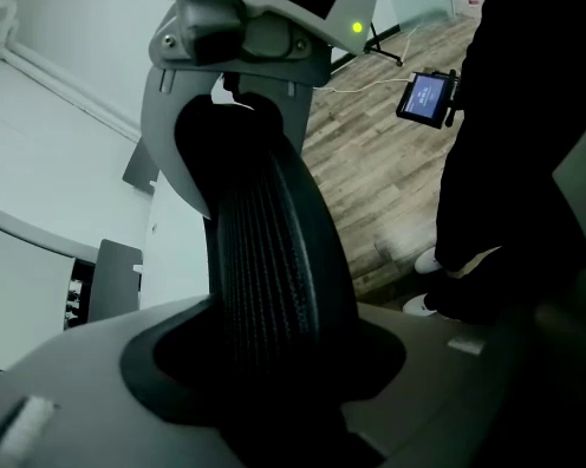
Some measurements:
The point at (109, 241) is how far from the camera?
26 inches.
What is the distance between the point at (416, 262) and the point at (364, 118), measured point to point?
48 inches.
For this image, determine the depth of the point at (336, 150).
55 inches.
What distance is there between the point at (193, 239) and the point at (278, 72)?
28 inches.
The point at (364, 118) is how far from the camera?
53 inches.
